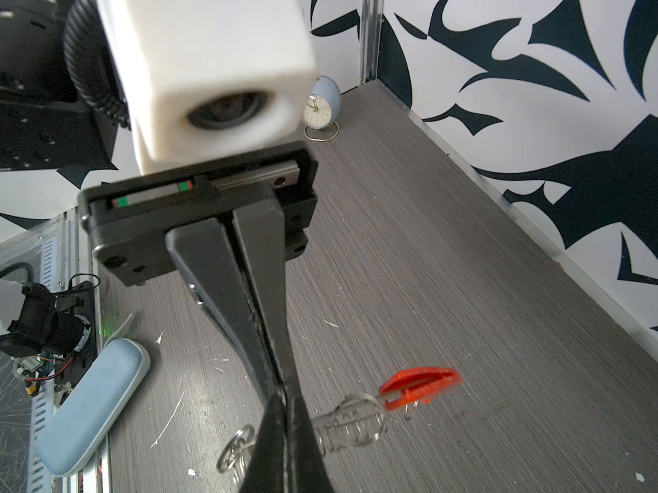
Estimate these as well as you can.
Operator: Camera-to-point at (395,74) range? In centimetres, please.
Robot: The estimated depth of the point at (395,74) from the camera is 65.4 centimeters.
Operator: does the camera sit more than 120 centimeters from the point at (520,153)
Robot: no
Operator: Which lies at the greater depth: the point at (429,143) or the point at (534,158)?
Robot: Between the point at (429,143) and the point at (534,158), the object deeper in the scene is the point at (429,143).
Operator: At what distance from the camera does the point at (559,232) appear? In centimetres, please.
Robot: The photo places the point at (559,232) at a depth of 47.7 centimeters.
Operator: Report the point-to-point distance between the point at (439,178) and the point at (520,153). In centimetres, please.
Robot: The estimated distance from the point at (520,153) to the point at (439,178) is 11.4 centimeters.
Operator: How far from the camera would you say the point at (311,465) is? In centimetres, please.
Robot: The distance from the camera to the point at (311,465) comes out to 6.0 centimeters.
